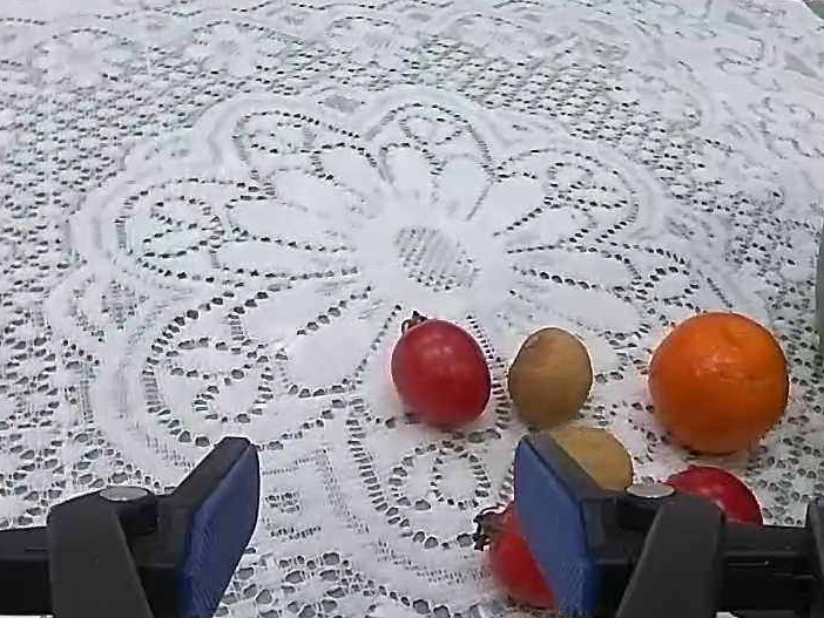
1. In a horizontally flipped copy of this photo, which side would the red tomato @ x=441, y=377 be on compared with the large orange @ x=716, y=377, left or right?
right
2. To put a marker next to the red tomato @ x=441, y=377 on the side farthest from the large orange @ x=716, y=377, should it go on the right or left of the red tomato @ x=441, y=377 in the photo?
left
